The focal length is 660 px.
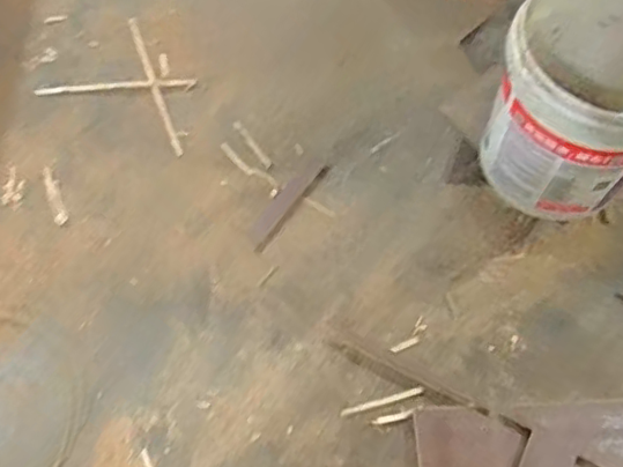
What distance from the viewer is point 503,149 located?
1143 millimetres

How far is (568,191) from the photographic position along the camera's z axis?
1.120 metres

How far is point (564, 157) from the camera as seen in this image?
1057 mm

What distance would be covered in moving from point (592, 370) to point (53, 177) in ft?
3.946

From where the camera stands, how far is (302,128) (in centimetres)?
156.2

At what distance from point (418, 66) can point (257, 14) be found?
1.514 feet

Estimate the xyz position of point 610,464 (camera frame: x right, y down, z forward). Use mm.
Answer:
(528, 407, 1166)

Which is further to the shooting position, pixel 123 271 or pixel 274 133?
pixel 274 133

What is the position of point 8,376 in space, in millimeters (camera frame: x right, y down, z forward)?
(-589, 277, 1284)

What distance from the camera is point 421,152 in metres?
1.559

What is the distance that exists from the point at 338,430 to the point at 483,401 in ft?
0.900

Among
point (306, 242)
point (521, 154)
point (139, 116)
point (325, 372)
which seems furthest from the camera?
point (139, 116)

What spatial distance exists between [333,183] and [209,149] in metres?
0.295

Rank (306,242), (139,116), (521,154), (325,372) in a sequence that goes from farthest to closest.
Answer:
(139,116)
(306,242)
(325,372)
(521,154)

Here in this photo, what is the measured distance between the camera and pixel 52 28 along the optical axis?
1.738 meters

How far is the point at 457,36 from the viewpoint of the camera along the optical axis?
172.3 centimetres

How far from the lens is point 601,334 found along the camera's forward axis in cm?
131.8

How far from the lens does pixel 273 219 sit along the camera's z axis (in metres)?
1.444

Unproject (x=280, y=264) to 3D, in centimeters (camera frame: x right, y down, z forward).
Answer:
(-6.5, 6.4, 138.6)

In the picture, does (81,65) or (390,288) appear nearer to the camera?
(390,288)

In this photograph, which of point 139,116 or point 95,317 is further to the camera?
point 139,116

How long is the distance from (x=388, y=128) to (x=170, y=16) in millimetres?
664

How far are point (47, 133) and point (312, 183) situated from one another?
63.9cm
